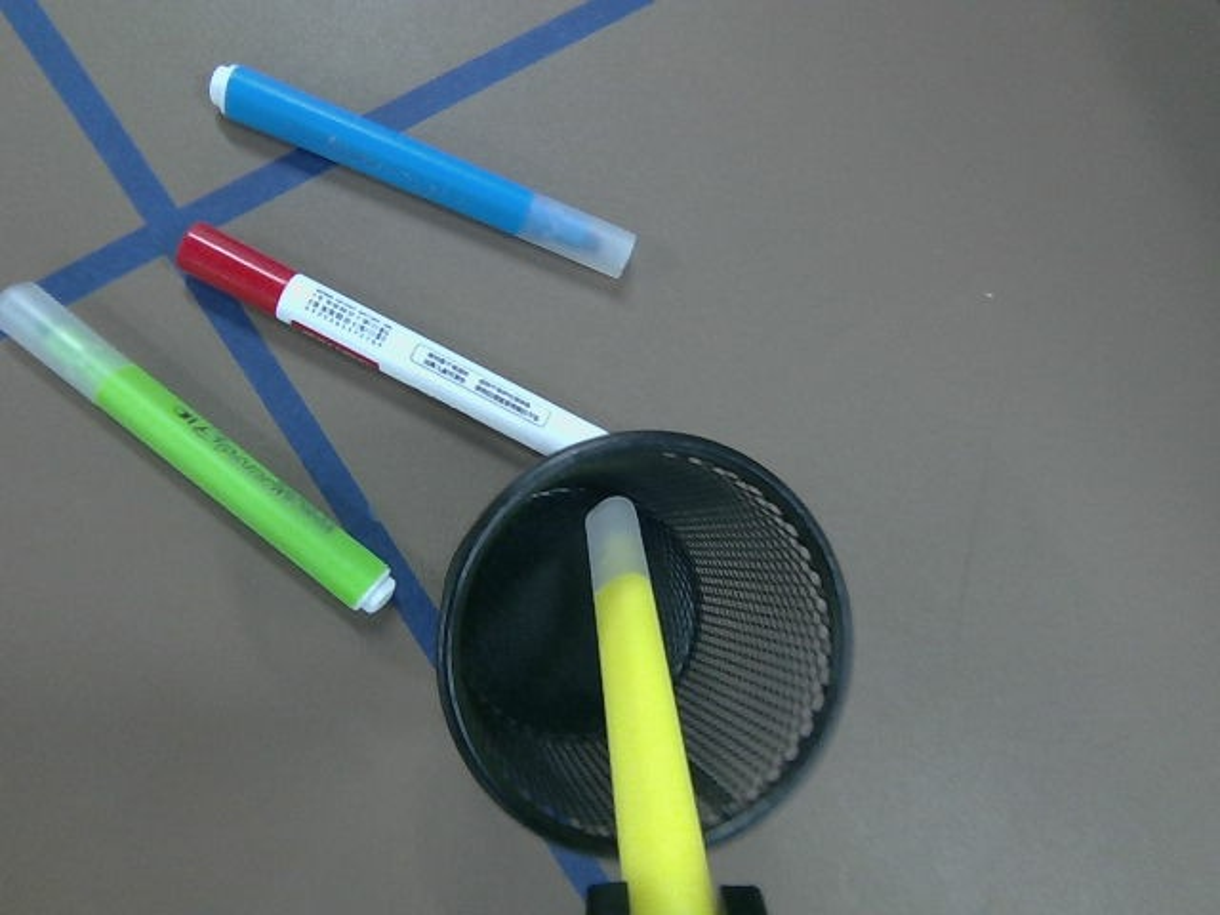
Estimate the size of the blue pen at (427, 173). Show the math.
Actual span ≈ 13.2 cm
Opposite edges: (210, 80), (625, 259)
Span in the image = sqrt((625 - 210)^2 + (259 - 80)^2) = 452 px
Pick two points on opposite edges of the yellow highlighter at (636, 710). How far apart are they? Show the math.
Actual span ≈ 1.5 cm
Opposite edges: (606, 717), (675, 702)
Span in the image = sqrt((675 - 606)^2 + (717 - 702)^2) = 71 px
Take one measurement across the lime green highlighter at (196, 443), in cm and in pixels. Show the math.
Actual span ≈ 1.6 cm
Opposite edges: (177, 468), (212, 423)
Span in the image = sqrt((212 - 177)^2 + (468 - 423)^2) = 57 px
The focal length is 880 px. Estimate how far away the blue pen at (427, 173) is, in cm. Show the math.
Distance from the camera = focal length * actual span / span in the image = 880 * 13.2 / 452 = 25.7 cm
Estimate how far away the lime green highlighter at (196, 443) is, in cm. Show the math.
Distance from the camera = focal length * actual span / span in the image = 880 * 1.6 / 57 = 24.7 cm
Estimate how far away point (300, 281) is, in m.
0.256
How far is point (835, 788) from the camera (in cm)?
29.1
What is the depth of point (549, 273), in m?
0.286
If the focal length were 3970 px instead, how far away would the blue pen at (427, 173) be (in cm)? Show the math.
Distance from the camera = focal length * actual span / span in the image = 3970 * 13.2 / 452 = 115.9 cm
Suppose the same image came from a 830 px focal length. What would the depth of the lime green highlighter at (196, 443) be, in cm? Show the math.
Distance from the camera = focal length * actual span / span in the image = 830 * 1.6 / 57 = 23.3 cm
